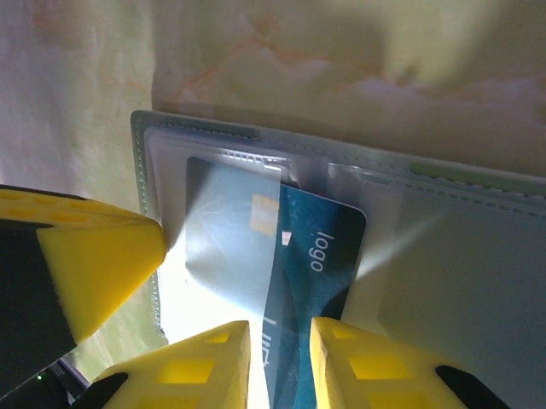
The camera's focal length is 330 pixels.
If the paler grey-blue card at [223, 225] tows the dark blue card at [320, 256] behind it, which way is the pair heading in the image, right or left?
left
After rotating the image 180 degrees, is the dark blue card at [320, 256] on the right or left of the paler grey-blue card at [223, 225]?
left
